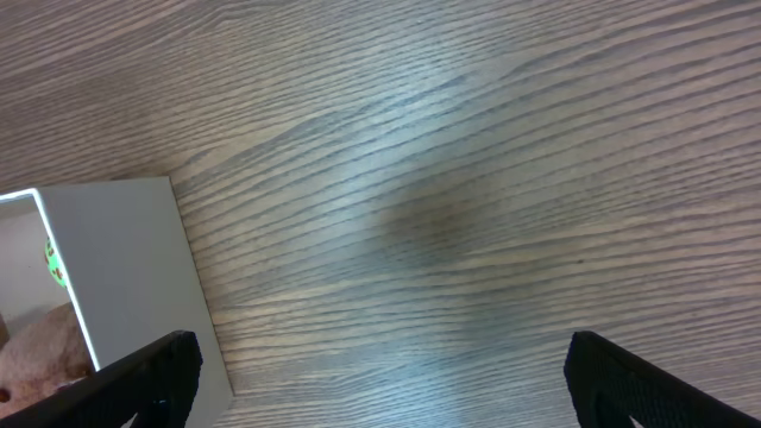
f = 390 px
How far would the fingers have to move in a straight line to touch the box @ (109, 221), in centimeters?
20.6 cm
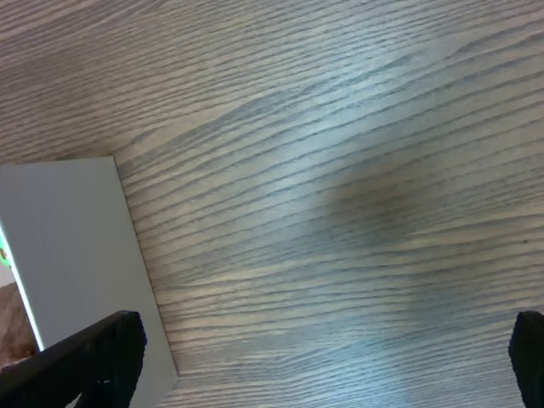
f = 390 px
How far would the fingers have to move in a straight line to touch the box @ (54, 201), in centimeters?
20.6 cm
